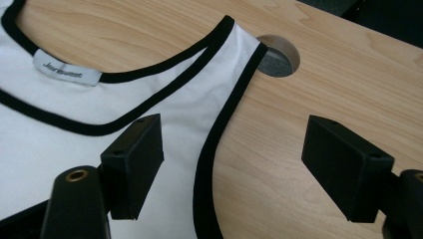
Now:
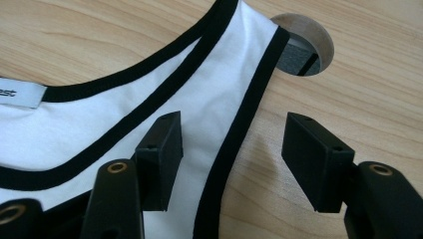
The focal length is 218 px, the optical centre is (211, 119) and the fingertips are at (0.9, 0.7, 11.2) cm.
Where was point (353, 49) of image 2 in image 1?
[313, 61]
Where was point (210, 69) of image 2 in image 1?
[212, 68]
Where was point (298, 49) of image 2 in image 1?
[276, 59]
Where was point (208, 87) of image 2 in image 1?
[210, 79]
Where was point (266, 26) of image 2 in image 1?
[252, 42]
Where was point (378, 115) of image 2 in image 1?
[327, 106]
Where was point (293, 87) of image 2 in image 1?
[269, 84]
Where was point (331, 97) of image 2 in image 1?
[295, 92]
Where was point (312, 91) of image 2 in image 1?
[282, 87]
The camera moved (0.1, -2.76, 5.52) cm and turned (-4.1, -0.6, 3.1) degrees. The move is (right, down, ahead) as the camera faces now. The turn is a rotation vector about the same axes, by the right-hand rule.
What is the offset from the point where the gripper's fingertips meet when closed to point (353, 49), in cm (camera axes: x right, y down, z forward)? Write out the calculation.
In image 1: (313, 61)
Lens distortion: small
With the camera's turn undone = (313, 61) rotated by (4.1, 0.6, -3.1) degrees = (314, 38)
Parallax in x = 314 - 353 = -39 px
Pixels from centre = 314 - 211 = 103 px
Depth = (focal length * move right - pixels from centre * move ahead) / parallax = (218 * 0.1 - 103 * 5.52) / (-39) = (21.8 - 568.56) / (-39) = -546.76 / (-39) = 14.0 cm
Right of the camera: about 9.3 cm
Down from the camera: about -4.6 cm
Offset = (right, down, depth) - fingertips = (9.3, -4.6, 14.0) - (0.9, 0.7, 11.2) = (8.4, -5.3, 2.8) cm
Between the fingers? no
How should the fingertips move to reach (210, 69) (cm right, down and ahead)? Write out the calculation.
In image 1: (212, 68)
Lens distortion: small
With the camera's turn undone = (212, 68) rotated by (4.1, 0.6, -3.1) degrees = (211, 51)
Parallax in y = 51 - 69 = -18 px
Pixels from centre = 51 - 119 = -68 px
Depth = (focal length * move down - pixels from centre * move ahead) / parallax = (218 * (-2.76) - (-68) * 5.52) / (-18) = (-601.68 - (-375.36)) / (-18) = -226.32 / (-18) = 12.6 cm
Right of the camera = (x - centre x) * depth / focal length = (210 - 211) * 12.6 / 218 = -0.1 cm
Down from the camera = (y - centre y) * depth / focal length = (69 - 119) * 12.6 / 218 = -2.9 cm
Offset = (right, down, depth) - fingertips = (-0.1, -2.9, 12.6) - (0.9, 0.7, 11.2) = (-1.0, -3.6, 1.4) cm
Between the fingers? no
